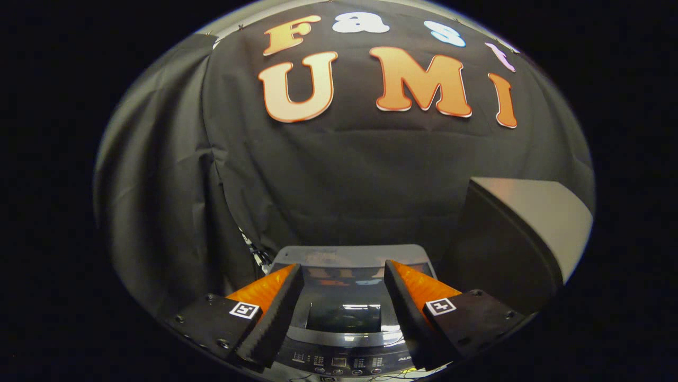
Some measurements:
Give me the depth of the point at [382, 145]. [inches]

21.9 inches.

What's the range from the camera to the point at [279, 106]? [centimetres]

Close to 53.8 centimetres.

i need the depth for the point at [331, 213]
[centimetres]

Looks like 69.7 centimetres.

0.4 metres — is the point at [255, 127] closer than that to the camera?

No

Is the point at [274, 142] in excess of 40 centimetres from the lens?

Yes

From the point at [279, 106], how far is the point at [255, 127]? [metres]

Estimated: 0.151 metres.

